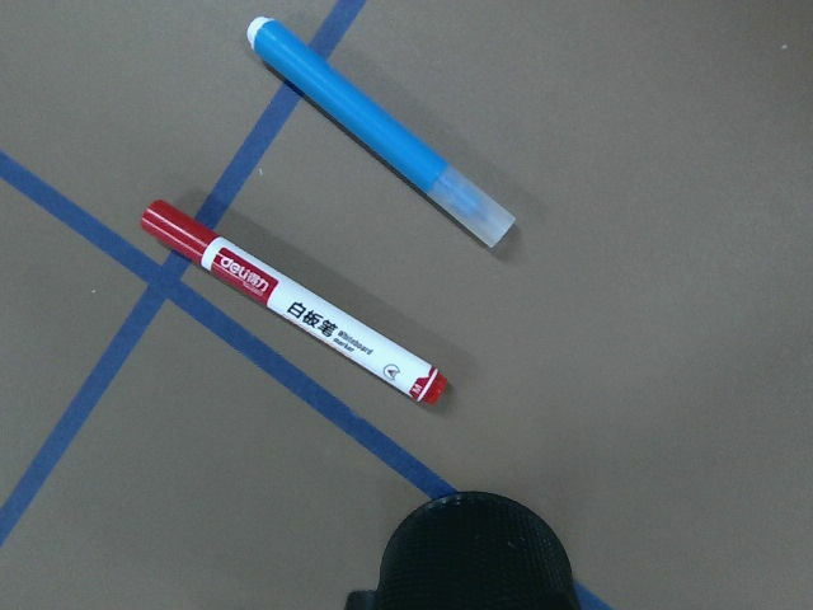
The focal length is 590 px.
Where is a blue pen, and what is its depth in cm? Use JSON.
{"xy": [281, 50], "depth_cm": 23.5}
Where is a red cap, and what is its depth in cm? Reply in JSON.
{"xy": [175, 229], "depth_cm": 24.4}
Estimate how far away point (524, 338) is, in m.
0.25
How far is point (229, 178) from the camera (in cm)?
25.4
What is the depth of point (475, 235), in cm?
24.0
